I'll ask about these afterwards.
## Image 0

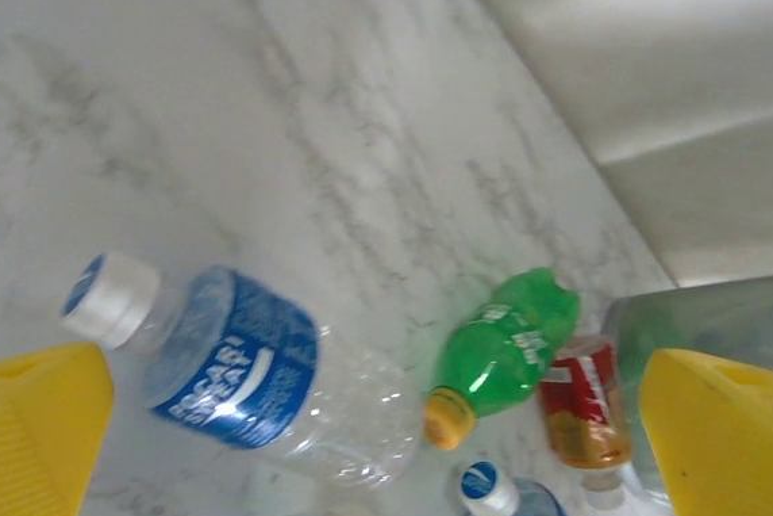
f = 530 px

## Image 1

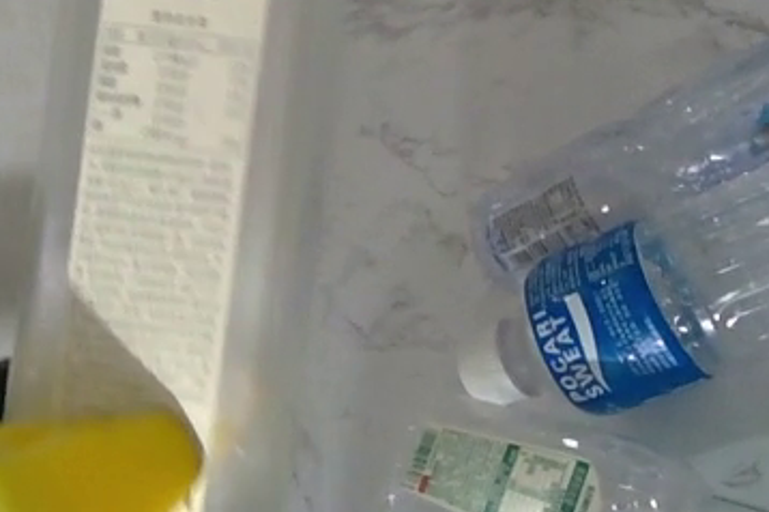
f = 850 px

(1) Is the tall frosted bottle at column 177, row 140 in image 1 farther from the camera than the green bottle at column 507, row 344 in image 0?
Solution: No
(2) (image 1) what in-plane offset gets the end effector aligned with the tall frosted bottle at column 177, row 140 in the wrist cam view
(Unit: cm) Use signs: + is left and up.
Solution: (3.7, 0.4)
